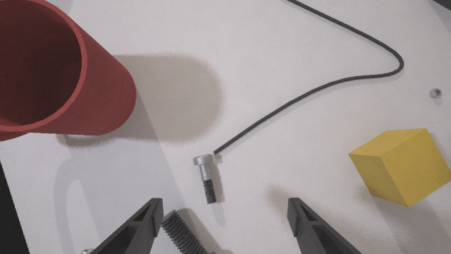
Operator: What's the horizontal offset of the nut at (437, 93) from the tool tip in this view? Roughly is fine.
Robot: 24 centimeters right
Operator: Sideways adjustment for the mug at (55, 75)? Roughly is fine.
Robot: 17 centimeters left
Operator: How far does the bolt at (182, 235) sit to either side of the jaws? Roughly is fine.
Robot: 4 centimeters left
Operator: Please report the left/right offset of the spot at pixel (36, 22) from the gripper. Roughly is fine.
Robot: 13 centimeters left
